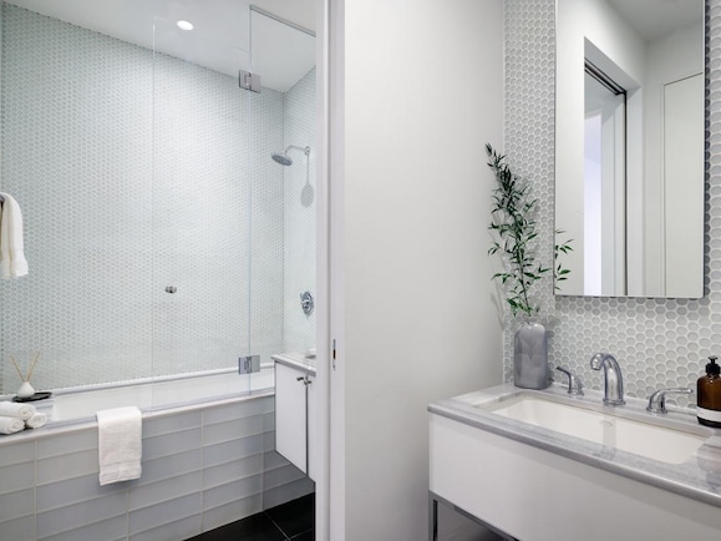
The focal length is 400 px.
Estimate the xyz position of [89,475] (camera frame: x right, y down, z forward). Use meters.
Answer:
(-1.18, 0.89, 1.74)

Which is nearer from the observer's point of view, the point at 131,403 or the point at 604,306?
the point at 604,306

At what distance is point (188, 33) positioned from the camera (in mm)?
2237

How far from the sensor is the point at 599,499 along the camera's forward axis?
0.87m

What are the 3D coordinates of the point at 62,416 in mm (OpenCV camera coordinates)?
(-1485, 731, 1998)

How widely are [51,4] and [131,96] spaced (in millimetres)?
566

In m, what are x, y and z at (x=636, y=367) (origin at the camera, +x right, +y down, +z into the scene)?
(0.93, 0.33, 1.32)

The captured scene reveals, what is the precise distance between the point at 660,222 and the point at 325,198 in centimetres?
108

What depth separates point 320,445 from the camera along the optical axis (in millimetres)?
1294

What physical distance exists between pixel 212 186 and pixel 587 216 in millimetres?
2078

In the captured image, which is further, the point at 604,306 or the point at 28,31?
the point at 28,31

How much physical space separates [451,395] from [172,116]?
2.34 m

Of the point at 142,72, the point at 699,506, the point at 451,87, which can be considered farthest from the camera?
the point at 142,72

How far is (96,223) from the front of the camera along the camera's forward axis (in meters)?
2.56

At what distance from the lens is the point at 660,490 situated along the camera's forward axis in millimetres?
784

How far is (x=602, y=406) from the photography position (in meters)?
1.25

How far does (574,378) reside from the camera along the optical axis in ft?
4.67

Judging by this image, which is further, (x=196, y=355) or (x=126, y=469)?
(x=196, y=355)

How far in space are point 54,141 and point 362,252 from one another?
2.31m

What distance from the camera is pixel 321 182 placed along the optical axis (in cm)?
131

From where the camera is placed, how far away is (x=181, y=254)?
2.41 metres

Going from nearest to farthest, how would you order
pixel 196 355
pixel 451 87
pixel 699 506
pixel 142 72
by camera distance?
pixel 699 506
pixel 451 87
pixel 196 355
pixel 142 72

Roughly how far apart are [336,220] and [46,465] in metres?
1.60
